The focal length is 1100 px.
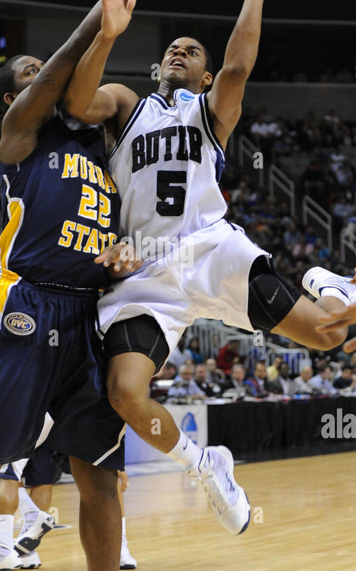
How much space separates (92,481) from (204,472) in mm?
469

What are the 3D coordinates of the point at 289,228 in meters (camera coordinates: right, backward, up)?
(2.31, -22.86, 1.17)

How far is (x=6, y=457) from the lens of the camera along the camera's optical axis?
4.16 m

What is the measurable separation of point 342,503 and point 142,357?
271 inches

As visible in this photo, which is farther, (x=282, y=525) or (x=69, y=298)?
(x=282, y=525)

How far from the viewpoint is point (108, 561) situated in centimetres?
443

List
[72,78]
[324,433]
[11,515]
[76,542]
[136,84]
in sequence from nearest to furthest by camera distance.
[72,78], [11,515], [76,542], [324,433], [136,84]

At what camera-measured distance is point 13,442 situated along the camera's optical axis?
415 cm

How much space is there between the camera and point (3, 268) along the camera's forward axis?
448 centimetres

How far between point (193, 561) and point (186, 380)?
674cm

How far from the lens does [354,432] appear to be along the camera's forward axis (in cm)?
1692

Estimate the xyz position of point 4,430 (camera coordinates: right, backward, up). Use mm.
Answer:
(-656, -4154, -549)

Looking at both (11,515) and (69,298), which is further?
(11,515)

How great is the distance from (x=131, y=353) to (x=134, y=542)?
4.55 m

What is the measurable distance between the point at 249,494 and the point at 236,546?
3.19m

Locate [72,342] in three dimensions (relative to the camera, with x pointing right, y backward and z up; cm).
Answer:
(-42, -435, -23)

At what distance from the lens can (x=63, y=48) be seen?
169 inches

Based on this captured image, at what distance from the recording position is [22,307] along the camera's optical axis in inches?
169

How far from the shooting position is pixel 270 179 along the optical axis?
83.2 feet

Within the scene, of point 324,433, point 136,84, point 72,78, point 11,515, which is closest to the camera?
point 72,78

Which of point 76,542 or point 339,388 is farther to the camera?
point 339,388

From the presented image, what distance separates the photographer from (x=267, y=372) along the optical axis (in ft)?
52.8

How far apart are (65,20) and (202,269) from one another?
2211cm
